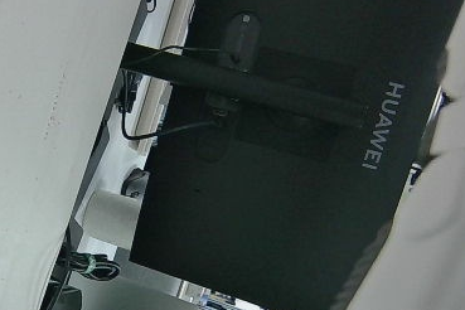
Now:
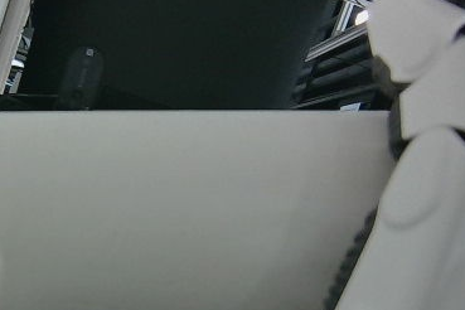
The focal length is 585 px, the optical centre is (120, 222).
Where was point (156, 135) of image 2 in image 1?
out of view
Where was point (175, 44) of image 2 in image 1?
[330, 1]
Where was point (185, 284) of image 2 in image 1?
out of view
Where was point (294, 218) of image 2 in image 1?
out of view
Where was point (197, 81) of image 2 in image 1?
[353, 33]
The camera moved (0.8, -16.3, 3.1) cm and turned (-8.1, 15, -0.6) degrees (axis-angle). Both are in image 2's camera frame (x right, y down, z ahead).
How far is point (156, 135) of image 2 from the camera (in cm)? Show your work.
Match in image 1: out of view, so can't triangulate
Depth by eye ≈ 12.0 cm
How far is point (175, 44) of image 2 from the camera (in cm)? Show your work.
Match in image 1: (330, 1)
Lens distortion: small
Corrected for the turn = (330, 1) rotated by (8.1, -15, 0.6) degrees = (179, -82)
Shift in y = -82 − 44 = -126 px
Pixels from centre = -82 − 222 = -304 px
Depth = (focal length × move down − pixels from centre × move ahead) ÷ shift = (585 × (-16.3) − (-304) × 3.1) ÷ (-126) = (-9535.5 − (-942.4)) ÷ (-126) = -8593.1 ÷ (-126) = 68.2 cm
